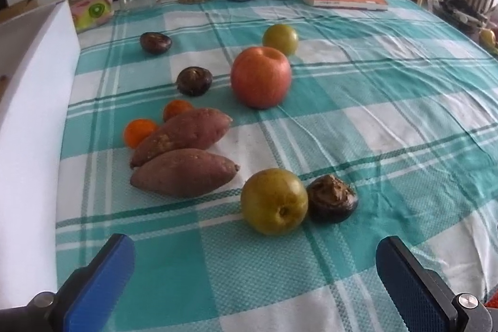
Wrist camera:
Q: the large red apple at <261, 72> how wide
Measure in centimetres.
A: 6.3cm
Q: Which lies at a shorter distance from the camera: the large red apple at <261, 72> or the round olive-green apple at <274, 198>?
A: the round olive-green apple
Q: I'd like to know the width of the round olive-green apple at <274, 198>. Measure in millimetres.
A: 46mm
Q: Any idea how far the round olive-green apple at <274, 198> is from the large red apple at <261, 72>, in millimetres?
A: 142mm
